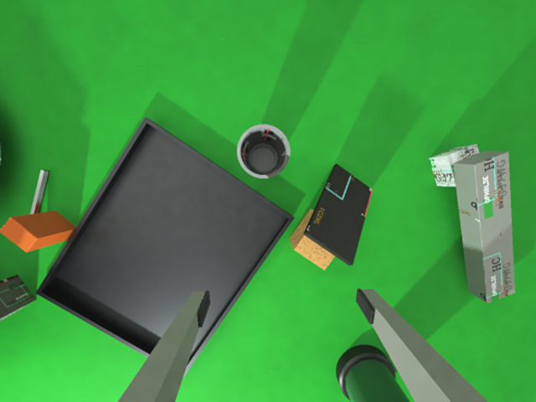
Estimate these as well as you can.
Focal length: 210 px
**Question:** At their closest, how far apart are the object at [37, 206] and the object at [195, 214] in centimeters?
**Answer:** 5.5

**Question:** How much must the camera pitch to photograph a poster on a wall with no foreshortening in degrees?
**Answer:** 84

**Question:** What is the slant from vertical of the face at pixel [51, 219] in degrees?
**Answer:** 0

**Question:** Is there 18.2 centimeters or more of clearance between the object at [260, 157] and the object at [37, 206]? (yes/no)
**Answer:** yes

